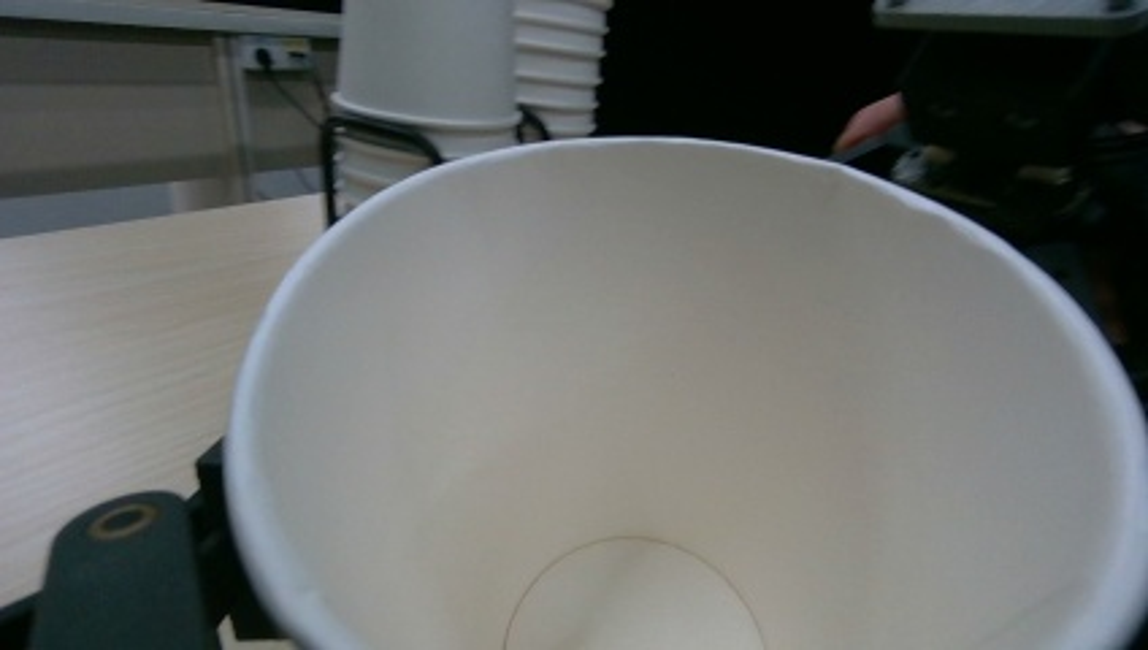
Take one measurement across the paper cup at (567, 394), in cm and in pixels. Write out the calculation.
Real size ≈ 9.5 cm
Edges: (236, 394), (1133, 394)
Size in the image = 1133 − 236 = 897 px
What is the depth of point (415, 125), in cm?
25.2
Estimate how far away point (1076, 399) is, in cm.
6.4
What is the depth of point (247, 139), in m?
1.566
